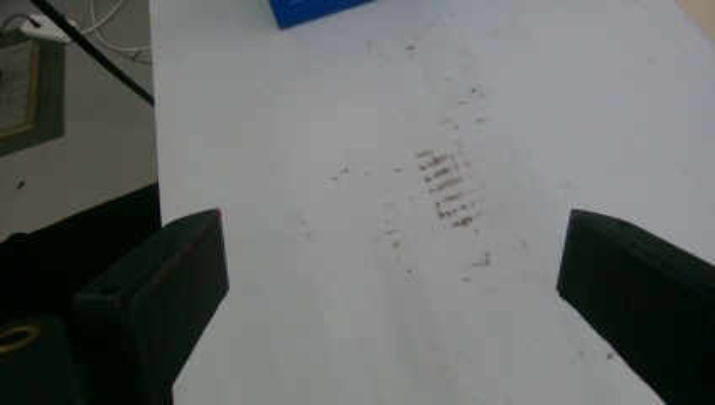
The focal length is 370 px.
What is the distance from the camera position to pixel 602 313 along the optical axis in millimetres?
81

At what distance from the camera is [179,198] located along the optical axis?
0.320 meters

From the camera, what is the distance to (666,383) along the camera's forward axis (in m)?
0.068

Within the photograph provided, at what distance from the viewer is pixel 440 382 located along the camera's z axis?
0.799 feet

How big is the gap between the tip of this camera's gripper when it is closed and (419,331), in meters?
0.171

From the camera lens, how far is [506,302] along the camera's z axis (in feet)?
0.845

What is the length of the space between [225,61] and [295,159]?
0.146m

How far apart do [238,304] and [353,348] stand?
93mm

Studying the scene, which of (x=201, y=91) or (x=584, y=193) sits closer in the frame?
(x=584, y=193)

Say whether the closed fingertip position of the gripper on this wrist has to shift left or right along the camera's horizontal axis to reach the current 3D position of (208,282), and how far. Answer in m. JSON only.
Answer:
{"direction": "left", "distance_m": 0.043}

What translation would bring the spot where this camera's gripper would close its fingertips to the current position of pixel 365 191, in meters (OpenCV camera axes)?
(-0.002, -0.015, 0.190)

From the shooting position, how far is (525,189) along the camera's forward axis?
0.288 meters

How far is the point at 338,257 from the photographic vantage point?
0.284 meters

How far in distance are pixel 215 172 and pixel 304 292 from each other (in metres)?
0.137

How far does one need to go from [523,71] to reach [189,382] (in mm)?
373

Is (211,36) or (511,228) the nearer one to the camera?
(511,228)

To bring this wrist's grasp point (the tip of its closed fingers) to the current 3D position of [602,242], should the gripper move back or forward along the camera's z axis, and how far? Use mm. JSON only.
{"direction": "back", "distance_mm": 33}

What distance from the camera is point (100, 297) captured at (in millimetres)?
56

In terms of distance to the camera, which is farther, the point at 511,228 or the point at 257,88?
the point at 257,88

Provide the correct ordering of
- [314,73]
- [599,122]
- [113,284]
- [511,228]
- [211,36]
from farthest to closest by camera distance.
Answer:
[211,36] → [314,73] → [599,122] → [511,228] → [113,284]

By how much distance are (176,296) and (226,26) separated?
0.401 meters

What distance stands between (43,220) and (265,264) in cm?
121.3

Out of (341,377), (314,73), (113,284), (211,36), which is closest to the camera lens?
(113,284)

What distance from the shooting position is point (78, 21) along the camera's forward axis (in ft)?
4.744

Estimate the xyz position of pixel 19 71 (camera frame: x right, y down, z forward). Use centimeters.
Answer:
(-126.8, -48.8, 136.9)

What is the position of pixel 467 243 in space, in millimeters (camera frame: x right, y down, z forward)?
(84, 32, 277)

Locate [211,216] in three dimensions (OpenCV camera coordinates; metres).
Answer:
(-0.035, 0.004, 0.087)
